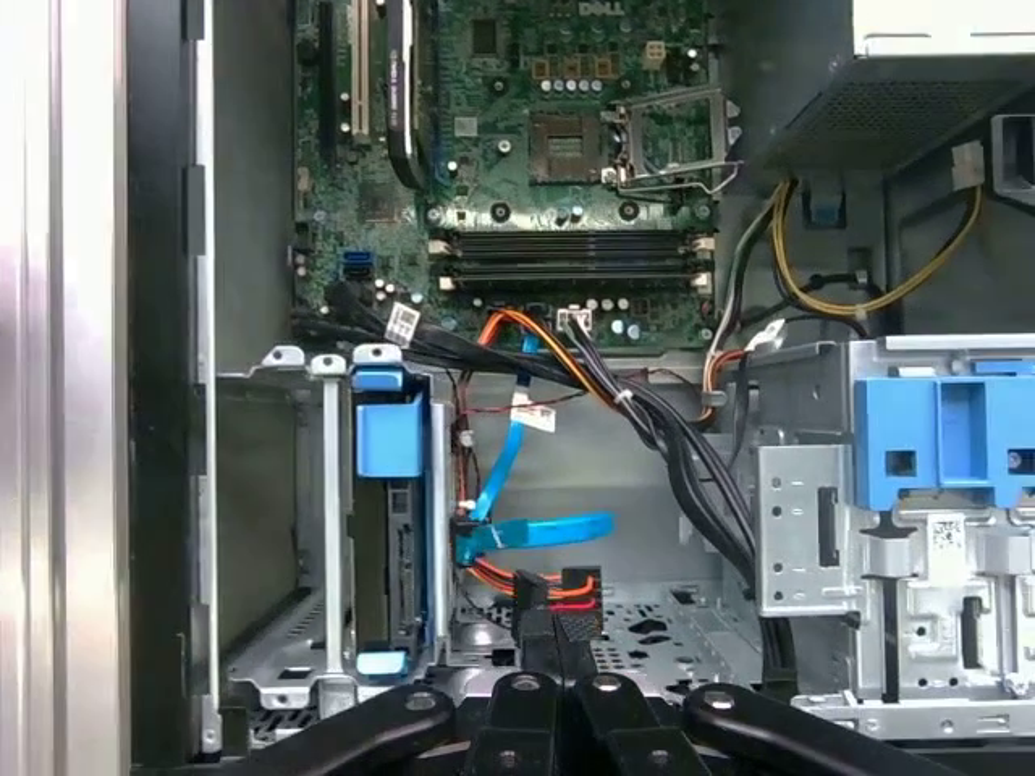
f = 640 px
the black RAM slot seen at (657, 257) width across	1 inch.
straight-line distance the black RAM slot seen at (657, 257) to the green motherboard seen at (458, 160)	5 inches.
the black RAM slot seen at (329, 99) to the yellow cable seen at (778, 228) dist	10 inches.
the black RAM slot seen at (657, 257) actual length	5 inches.
